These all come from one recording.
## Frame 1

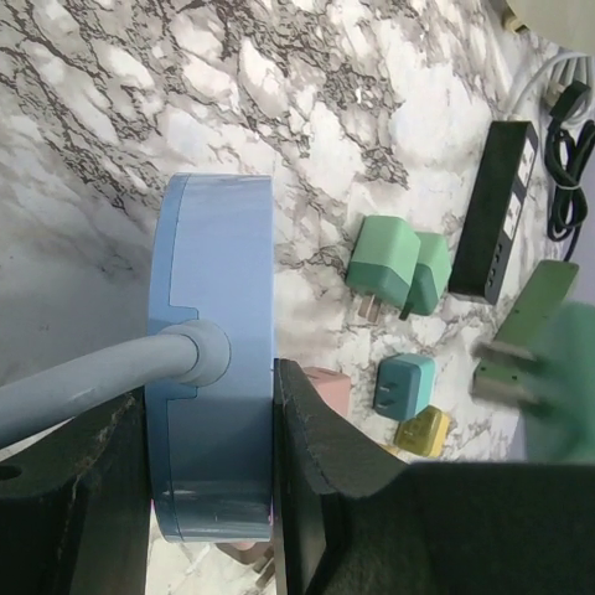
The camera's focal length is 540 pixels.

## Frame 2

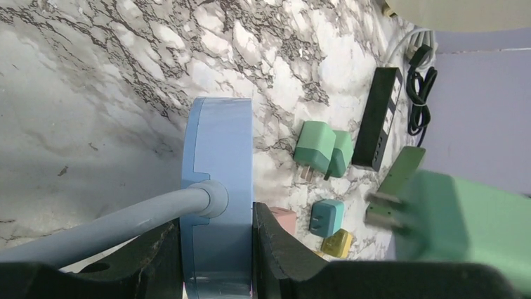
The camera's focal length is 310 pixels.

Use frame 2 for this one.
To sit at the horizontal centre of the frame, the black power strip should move left.
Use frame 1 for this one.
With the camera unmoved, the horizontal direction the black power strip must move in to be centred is left.
